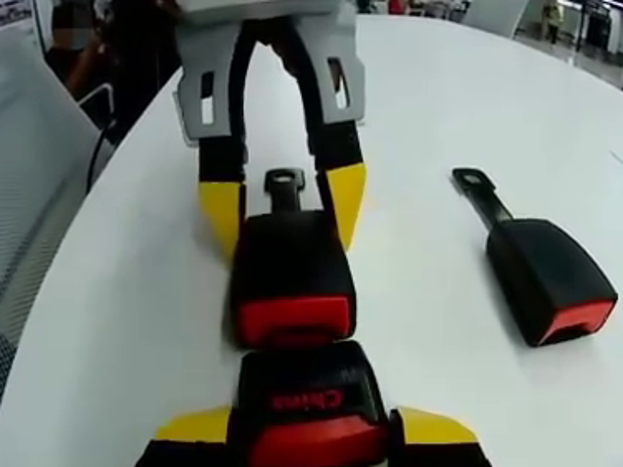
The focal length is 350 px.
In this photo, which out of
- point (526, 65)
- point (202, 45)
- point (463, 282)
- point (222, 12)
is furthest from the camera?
point (526, 65)

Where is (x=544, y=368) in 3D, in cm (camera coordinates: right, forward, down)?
(11.3, 13.2, 6.2)

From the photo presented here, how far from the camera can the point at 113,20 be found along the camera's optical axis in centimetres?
91.9

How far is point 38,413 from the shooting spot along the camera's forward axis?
0.380ft

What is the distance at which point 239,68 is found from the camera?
0.550 feet

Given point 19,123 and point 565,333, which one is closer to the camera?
point 565,333

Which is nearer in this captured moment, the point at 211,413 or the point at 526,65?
the point at 211,413

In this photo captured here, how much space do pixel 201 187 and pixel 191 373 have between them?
0.091 m

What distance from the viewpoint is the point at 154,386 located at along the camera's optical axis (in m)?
0.134

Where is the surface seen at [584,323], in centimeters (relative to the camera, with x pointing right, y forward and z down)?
(13.7, 13.1, 4.2)

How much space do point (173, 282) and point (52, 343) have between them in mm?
83

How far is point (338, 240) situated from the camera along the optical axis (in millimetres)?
172

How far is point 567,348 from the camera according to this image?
0.451 ft

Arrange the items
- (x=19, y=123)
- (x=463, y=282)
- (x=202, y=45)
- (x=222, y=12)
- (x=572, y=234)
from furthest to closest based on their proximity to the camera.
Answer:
(x=19, y=123)
(x=572, y=234)
(x=463, y=282)
(x=202, y=45)
(x=222, y=12)

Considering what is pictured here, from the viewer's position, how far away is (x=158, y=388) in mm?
134

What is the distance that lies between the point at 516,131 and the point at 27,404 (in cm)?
48.4

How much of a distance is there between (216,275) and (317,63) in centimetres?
12.5

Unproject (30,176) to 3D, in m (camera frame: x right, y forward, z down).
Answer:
(-0.253, 0.240, -0.058)

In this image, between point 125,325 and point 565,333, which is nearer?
point 565,333

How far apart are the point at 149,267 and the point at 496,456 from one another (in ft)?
0.673

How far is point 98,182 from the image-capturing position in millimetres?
283

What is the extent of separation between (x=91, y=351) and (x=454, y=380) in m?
0.176

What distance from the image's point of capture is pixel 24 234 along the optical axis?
21.6 centimetres
